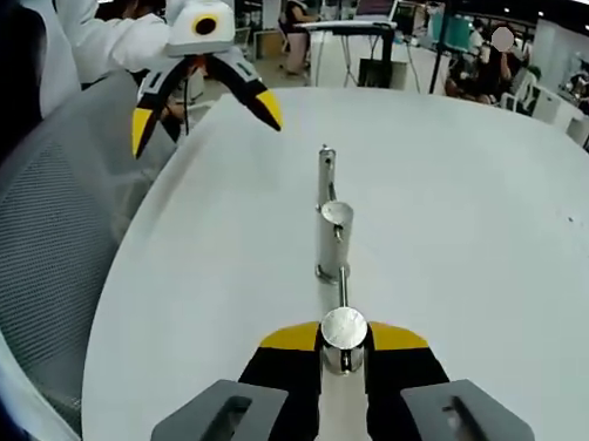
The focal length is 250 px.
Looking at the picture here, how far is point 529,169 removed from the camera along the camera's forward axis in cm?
27.8

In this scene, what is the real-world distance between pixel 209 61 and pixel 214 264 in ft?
0.77

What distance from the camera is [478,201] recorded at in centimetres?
23.2

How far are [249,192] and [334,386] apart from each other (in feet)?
0.67

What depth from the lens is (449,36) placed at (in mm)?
1109

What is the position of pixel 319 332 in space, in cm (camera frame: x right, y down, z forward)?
(1.0, 5.0, 10.2)

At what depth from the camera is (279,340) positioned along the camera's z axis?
0.09 metres

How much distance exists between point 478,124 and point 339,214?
19.16 inches

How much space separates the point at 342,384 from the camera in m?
0.13

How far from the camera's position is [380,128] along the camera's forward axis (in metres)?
0.36

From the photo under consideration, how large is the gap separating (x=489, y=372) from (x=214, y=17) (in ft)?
1.29

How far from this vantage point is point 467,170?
27.6 centimetres

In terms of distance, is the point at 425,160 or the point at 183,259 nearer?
the point at 183,259

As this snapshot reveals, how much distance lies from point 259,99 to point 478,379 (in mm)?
322

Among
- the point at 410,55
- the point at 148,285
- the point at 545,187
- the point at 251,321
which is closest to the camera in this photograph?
the point at 251,321

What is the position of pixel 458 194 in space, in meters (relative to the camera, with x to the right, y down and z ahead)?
(0.189, -0.030, 0.242)

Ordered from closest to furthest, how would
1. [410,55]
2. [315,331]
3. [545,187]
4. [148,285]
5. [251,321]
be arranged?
[315,331] → [251,321] → [148,285] → [545,187] → [410,55]

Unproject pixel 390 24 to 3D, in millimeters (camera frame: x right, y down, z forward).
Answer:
(229, -520, 466)

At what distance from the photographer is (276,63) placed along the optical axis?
14.185 feet

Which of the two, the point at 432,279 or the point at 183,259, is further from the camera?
the point at 183,259

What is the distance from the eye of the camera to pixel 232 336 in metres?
0.16

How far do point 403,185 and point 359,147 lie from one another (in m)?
0.09
